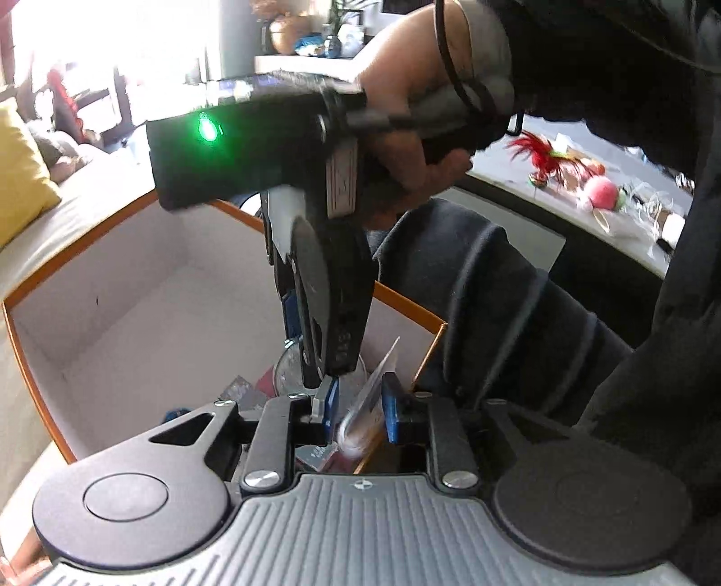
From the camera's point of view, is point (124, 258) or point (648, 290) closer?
point (124, 258)

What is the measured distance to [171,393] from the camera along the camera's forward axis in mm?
249

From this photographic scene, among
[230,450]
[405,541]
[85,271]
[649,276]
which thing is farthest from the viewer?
[649,276]

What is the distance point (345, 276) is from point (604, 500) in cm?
12.3

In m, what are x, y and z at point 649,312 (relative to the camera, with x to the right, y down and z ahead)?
(0.622, 0.017, 0.548)

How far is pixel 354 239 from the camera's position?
141mm

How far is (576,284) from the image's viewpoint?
0.658 meters

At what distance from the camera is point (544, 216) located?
620 mm

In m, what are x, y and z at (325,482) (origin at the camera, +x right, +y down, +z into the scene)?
(-0.008, 0.036, 0.061)

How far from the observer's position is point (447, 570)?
3.8 cm

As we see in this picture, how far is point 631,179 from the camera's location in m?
0.786

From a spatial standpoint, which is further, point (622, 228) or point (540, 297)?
point (622, 228)

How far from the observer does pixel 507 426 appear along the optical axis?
0.256ft

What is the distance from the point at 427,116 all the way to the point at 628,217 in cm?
74.1

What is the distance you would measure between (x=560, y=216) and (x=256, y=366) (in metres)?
0.636

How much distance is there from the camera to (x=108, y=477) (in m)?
0.050

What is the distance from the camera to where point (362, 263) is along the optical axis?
0.144 m

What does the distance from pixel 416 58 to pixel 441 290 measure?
7.01 inches

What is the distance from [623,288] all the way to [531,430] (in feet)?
2.356

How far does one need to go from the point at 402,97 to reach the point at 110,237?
0.944ft

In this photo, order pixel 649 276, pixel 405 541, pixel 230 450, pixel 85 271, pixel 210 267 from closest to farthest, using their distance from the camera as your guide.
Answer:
pixel 405 541
pixel 230 450
pixel 85 271
pixel 210 267
pixel 649 276

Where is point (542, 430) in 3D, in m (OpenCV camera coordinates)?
(0.047, 0.033, 0.077)

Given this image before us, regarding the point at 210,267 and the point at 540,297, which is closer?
the point at 540,297
